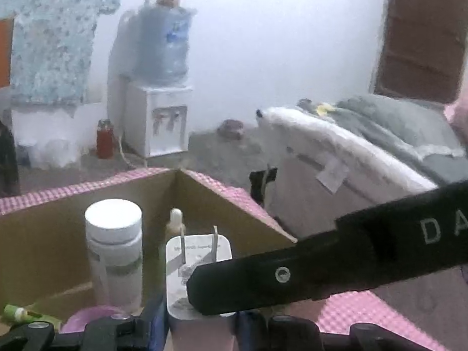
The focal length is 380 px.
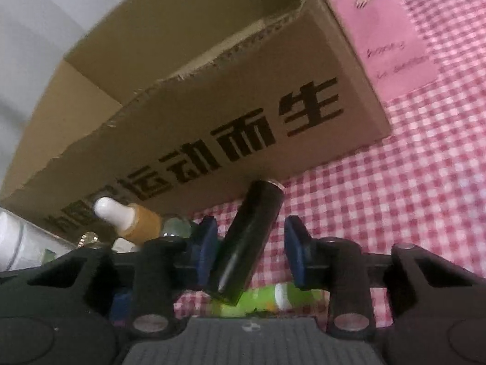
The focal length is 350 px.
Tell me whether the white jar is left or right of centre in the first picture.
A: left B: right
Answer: A
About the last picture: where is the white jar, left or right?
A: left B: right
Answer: A
